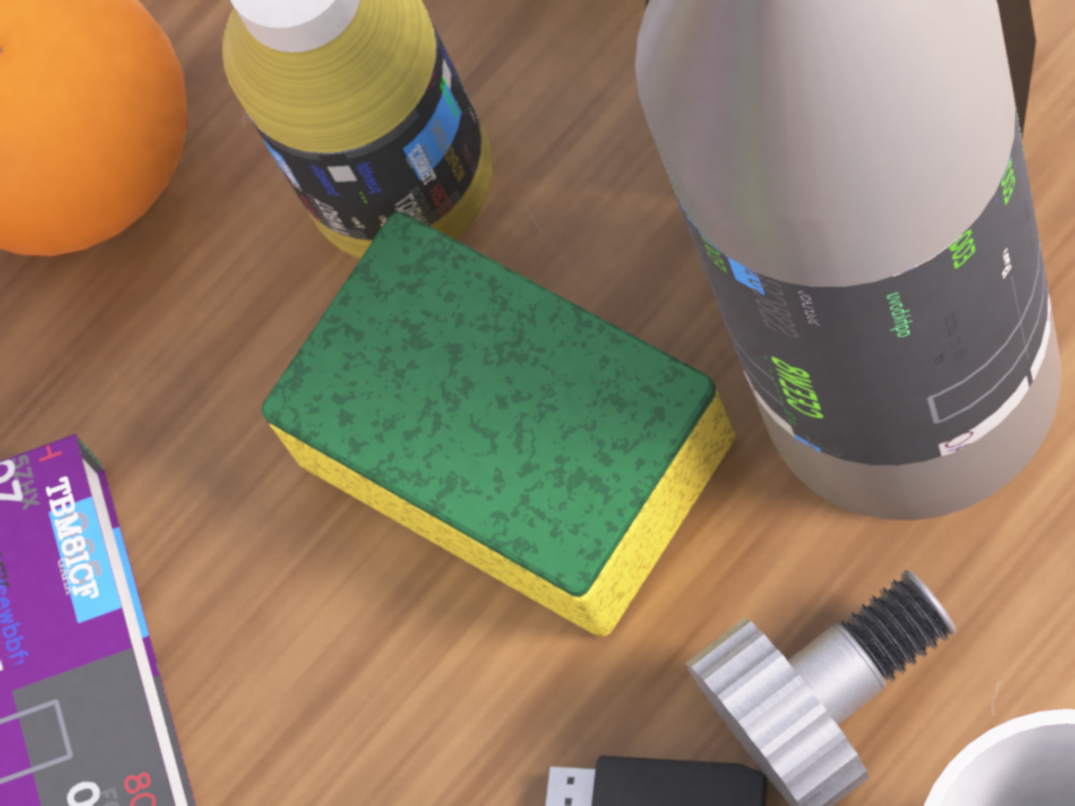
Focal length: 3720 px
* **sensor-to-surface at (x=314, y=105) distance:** 35.4 inches
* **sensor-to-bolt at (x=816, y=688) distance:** 34.6 inches
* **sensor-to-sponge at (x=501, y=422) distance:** 35.9 inches
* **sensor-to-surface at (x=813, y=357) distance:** 32.6 inches
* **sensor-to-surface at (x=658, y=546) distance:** 36.5 inches
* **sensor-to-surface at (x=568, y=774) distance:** 35.8 inches
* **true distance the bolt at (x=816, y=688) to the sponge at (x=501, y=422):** 4.1 inches
